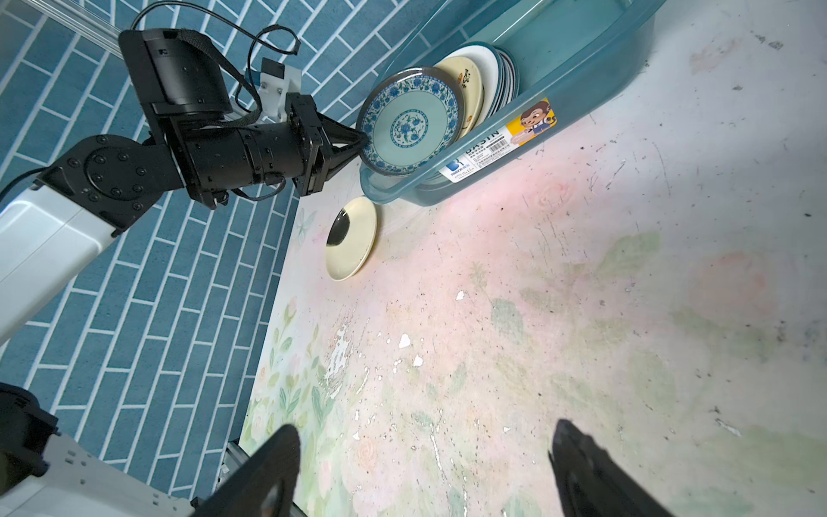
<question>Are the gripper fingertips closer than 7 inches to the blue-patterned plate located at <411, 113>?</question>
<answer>Nope.</answer>
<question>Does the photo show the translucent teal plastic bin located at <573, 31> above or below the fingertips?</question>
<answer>Above.</answer>
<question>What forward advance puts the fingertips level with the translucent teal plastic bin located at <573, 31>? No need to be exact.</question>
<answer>14 inches.</answer>
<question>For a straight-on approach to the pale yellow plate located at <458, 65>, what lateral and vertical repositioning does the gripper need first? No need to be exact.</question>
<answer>Right 2 inches; up 5 inches.</answer>
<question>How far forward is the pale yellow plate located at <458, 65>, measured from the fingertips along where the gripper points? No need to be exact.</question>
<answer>15 inches.</answer>
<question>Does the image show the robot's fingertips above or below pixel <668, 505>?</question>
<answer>Above.</answer>
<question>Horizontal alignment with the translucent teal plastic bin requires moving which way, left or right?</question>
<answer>Right.</answer>
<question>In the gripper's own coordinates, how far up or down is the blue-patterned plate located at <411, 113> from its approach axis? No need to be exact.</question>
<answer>Up 3 inches.</answer>
